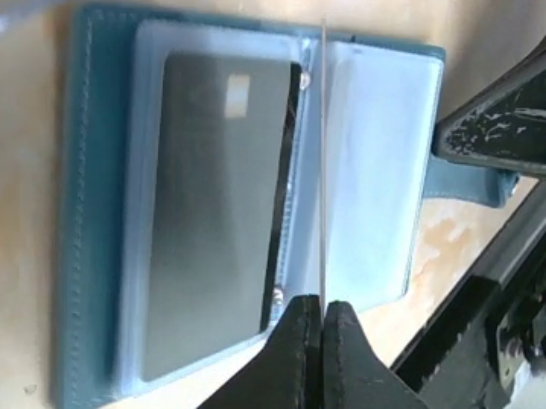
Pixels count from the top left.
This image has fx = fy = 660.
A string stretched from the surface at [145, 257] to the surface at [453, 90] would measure 172 mm.
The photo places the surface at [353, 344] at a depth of 109 mm.
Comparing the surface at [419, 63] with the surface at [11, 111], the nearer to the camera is the surface at [11, 111].
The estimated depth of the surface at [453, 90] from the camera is 287 mm.
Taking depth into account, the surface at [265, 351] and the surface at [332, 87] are 125 mm apart.
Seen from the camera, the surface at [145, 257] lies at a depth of 174 mm.
